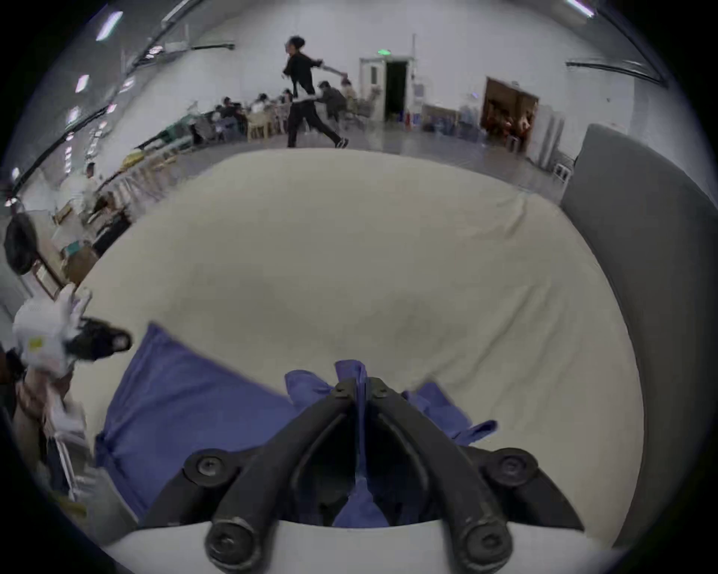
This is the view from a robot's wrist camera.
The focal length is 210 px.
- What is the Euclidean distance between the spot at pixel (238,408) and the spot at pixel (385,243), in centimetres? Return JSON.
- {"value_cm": 38.9}
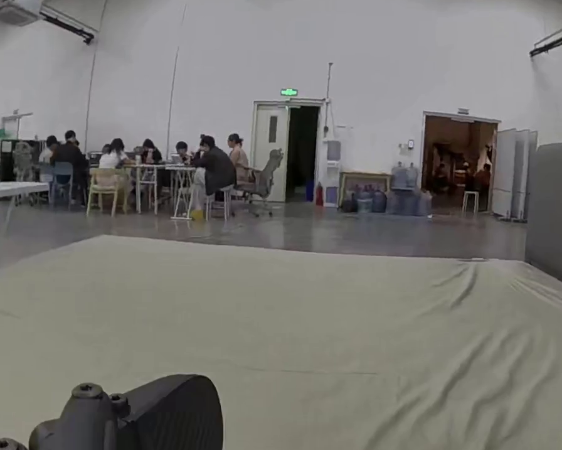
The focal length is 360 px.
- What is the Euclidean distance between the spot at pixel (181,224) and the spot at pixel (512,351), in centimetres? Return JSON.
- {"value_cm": 466.0}
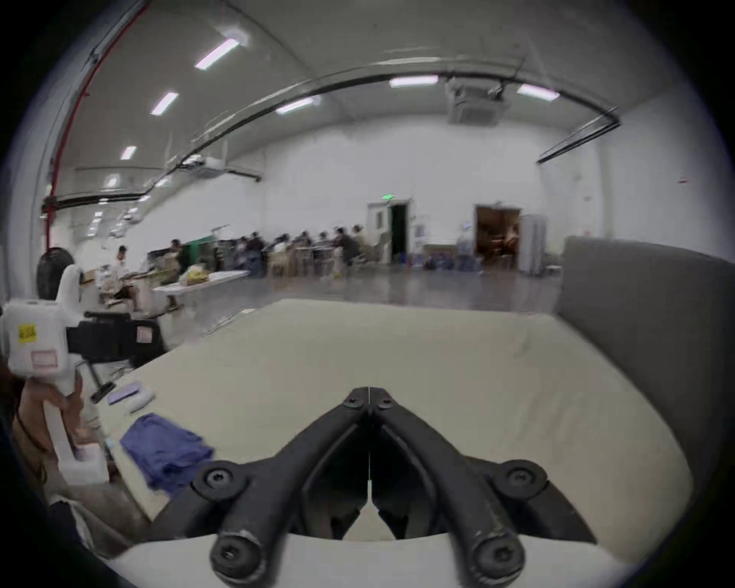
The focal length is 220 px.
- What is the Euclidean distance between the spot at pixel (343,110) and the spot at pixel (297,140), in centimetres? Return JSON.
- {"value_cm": 245.6}
